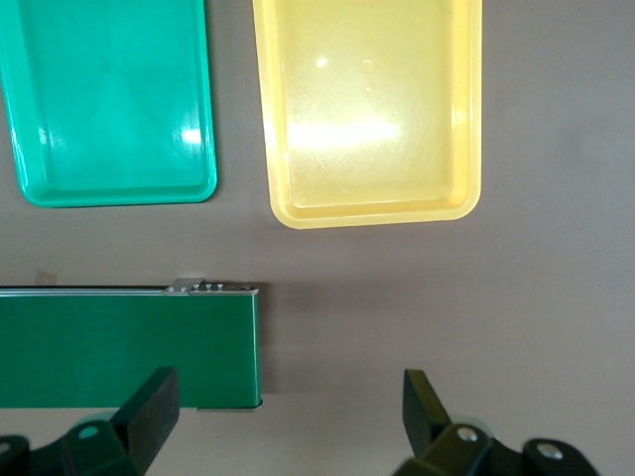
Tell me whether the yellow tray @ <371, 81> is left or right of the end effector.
Right
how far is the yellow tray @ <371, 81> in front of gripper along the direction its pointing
About 13.6 in
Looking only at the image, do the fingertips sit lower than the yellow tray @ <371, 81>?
Yes
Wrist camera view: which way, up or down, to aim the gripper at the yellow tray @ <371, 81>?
Up
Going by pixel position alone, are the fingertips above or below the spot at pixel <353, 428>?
Above
